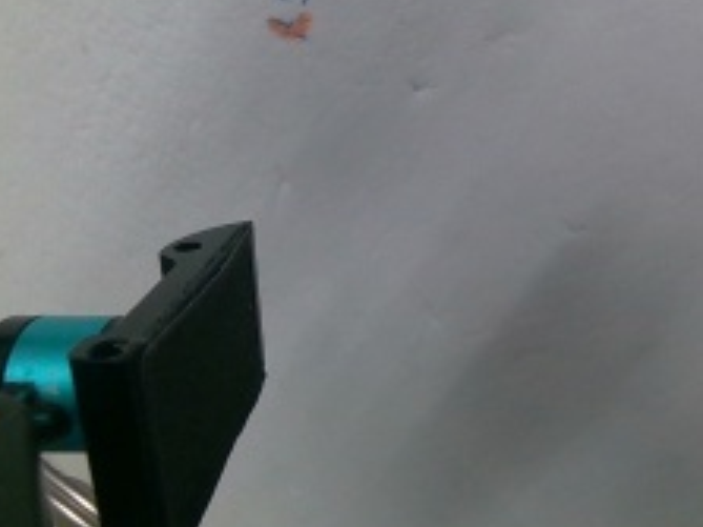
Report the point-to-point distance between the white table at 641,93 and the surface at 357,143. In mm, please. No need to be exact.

57 mm

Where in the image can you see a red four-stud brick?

Not found

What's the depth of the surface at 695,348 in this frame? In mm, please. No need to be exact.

136 mm

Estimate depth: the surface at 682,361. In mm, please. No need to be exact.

137 mm

